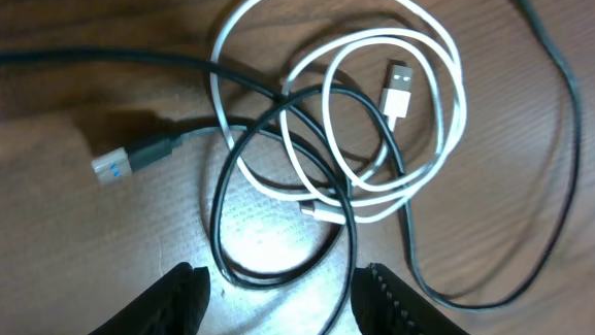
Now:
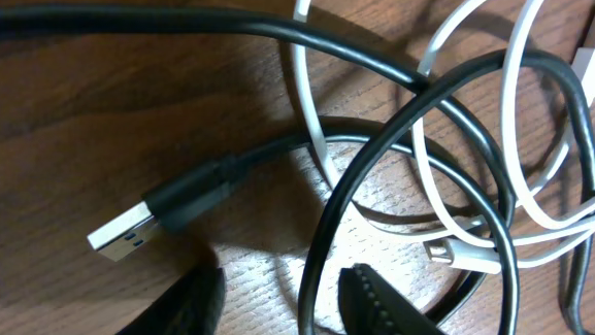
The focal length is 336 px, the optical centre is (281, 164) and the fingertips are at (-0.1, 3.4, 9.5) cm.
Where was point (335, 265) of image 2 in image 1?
[240, 215]
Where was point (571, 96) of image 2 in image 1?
[374, 113]
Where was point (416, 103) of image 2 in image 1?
[273, 108]
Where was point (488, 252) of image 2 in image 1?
[338, 209]
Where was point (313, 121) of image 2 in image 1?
[222, 115]
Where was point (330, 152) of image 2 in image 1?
[232, 135]
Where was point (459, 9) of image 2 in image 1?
[303, 60]
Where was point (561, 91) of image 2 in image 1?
[369, 110]
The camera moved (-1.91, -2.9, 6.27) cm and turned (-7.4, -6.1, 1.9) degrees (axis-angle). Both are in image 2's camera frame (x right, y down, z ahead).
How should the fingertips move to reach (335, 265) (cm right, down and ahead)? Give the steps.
Match in image 1: (240, 215)
Lens distortion: small
With the camera's turn undone = (240, 215) rotated by (7.4, 6.1, -1.9) degrees = (277, 172)
Parallax in y = 172 - 265 = -93 px
Pixels from centre = 172 - 164 = 8 px
Depth = (focal length * move down - pixels from centre * move ahead) / parallax = (336 * (-2.9) - 8 * 6.27) / (-93) = (-974.4 - 50.16) / (-93) = -1024.56 / (-93) = 11.0 cm
Right of the camera = (x - centre x) * depth / focal length = (335 - 281) * 11.0 / 336 = 1.8 cm
Down from the camera = (y - centre y) * depth / focal length = (265 - 164) * 11.0 / 336 = 3.3 cm
Offset = (right, down, depth) - fingertips = (1.8, 3.3, 11.0) - (-0.1, 3.4, 9.5) = (1.9, -0.1, 1.5) cm
Between the fingers? maybe
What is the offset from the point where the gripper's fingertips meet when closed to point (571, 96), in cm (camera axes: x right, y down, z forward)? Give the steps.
Match in image 1: (374, 113)
Lens distortion: small
With the camera's turn undone = (374, 113) rotated by (7.4, 6.1, -1.9) degrees = (415, 61)
Parallax in x = 415 - 571 = -156 px
Pixels from centre = 415 - 281 = 134 px
Depth = (focal length * move right - pixels from centre * move ahead) / parallax = (336 * (-1.91) - 134 * 6.27) / (-156) = (-641.76 - 840.18) / (-156) = -1481.94 / (-156) = 9.5 cm
Right of the camera = (x - centre x) * depth / focal length = (571 - 281) * 9.5 / 336 = 8.2 cm
Down from the camera = (y - centre y) * depth / focal length = (96 - 164) * 9.5 / 336 = -1.9 cm
Offset = (right, down, depth) - fingertips = (8.2, -1.9, 9.5) - (-0.1, 3.4, 9.5) = (8.3, -5.3, 0.0) cm
Between the fingers? no
